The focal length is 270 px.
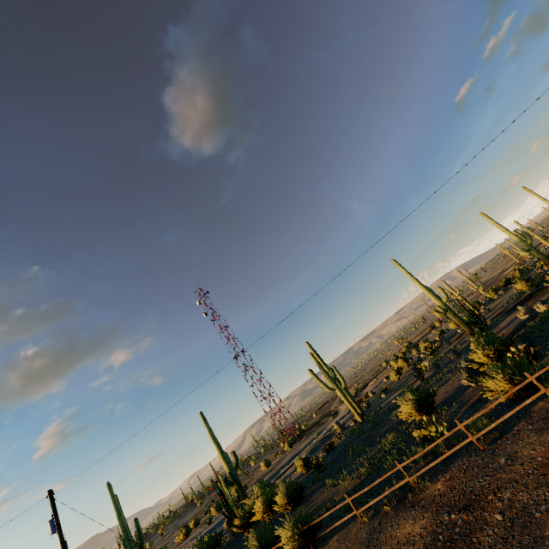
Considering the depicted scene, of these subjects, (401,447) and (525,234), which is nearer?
(401,447)

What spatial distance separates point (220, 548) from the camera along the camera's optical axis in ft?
66.8

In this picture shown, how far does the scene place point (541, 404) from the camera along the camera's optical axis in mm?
8586

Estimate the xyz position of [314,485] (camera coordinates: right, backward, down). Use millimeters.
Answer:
(2763, -19016, 14589)

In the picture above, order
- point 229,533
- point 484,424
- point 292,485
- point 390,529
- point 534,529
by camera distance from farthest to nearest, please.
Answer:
point 229,533 > point 292,485 > point 484,424 > point 390,529 > point 534,529

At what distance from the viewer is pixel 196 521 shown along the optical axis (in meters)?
54.3

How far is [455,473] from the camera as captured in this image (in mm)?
8570

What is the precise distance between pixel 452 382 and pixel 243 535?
61.1 feet

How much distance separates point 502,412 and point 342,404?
7124 cm

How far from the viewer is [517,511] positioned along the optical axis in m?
5.68

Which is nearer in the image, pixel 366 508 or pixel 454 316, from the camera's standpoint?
pixel 366 508

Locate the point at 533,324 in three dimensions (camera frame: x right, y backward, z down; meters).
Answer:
(14.79, -15.65, 2.86)

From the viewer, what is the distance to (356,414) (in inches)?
1050

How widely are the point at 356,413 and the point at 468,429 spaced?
61.2 ft

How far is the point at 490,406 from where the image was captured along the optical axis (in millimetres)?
8664

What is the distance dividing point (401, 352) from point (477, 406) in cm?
6392

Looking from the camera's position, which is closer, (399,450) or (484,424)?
(484,424)

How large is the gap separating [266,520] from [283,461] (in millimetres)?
35125

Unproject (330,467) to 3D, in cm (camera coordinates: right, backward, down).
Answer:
(417, -2036, 1435)

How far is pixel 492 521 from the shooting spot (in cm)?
593

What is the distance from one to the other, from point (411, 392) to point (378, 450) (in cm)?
417

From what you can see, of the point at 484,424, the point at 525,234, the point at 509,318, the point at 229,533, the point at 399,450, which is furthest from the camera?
the point at 525,234

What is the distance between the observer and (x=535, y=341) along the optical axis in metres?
14.3
